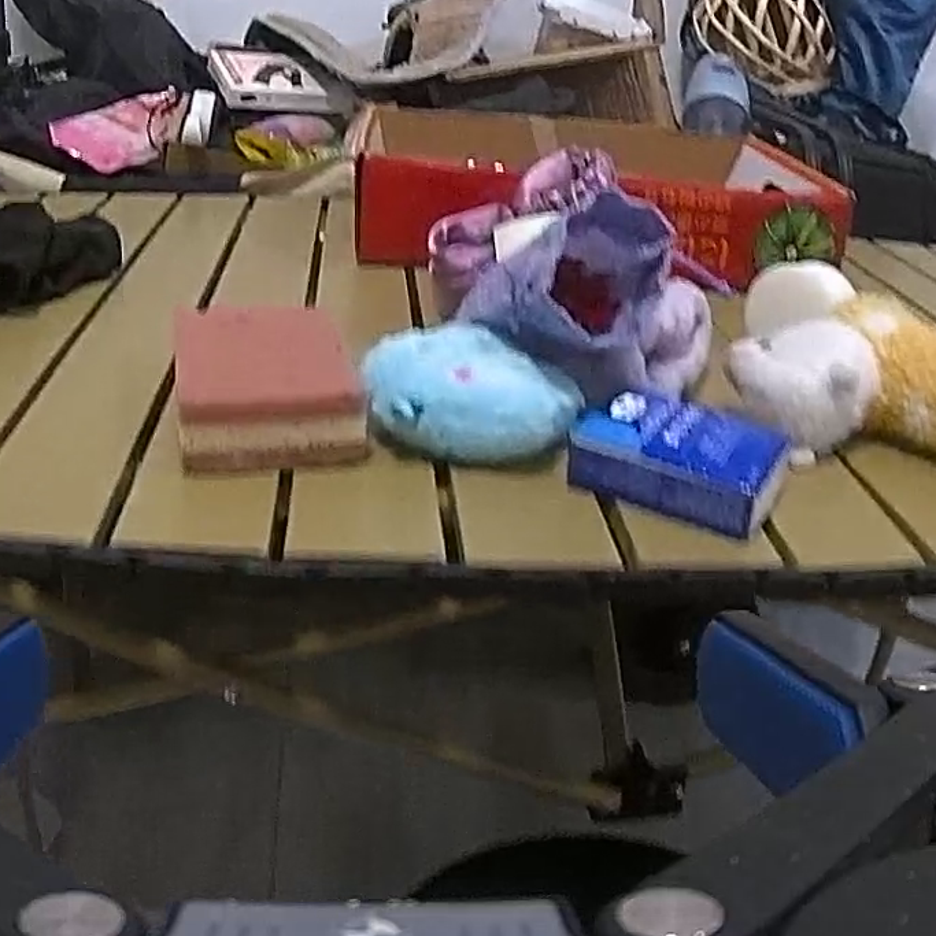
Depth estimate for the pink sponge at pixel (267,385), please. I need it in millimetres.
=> 391 millimetres
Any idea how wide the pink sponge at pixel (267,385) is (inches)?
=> 2.8 inches
